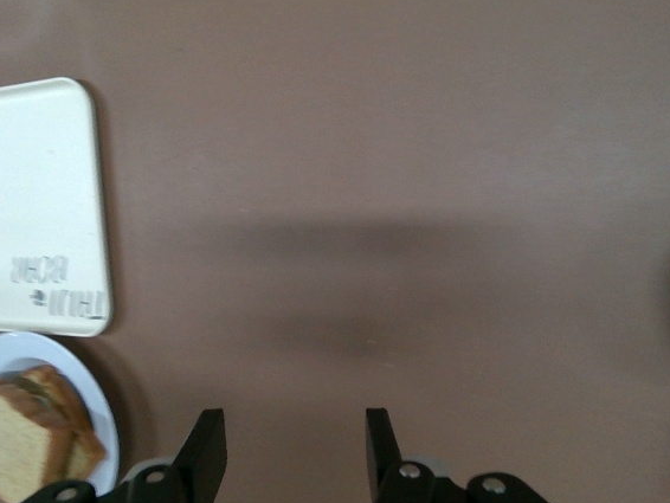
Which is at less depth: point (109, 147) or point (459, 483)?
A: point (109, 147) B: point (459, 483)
B
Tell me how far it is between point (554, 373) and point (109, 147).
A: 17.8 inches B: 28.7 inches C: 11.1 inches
A
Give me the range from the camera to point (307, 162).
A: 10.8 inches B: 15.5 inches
B
